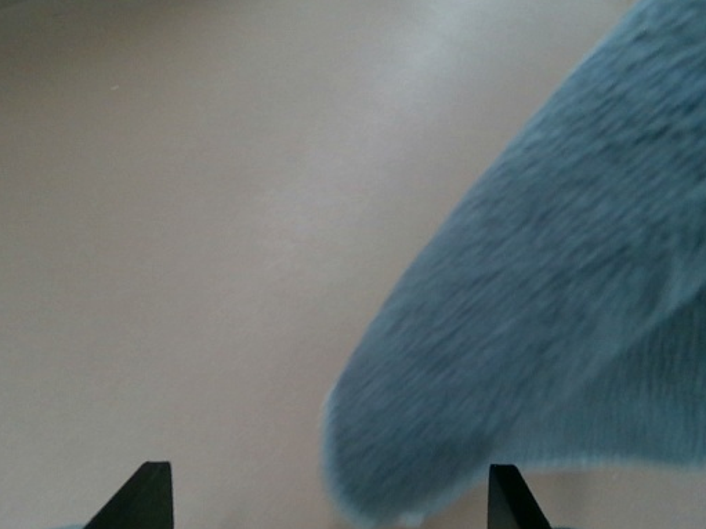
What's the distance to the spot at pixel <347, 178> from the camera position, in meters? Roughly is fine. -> 0.44 m
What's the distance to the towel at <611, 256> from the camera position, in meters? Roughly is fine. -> 0.13 m
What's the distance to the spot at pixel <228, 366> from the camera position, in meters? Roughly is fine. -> 0.30 m
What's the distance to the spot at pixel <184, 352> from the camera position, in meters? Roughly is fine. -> 0.30 m
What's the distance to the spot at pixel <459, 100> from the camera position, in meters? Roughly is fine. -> 0.57 m
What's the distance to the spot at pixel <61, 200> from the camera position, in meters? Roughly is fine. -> 0.34 m
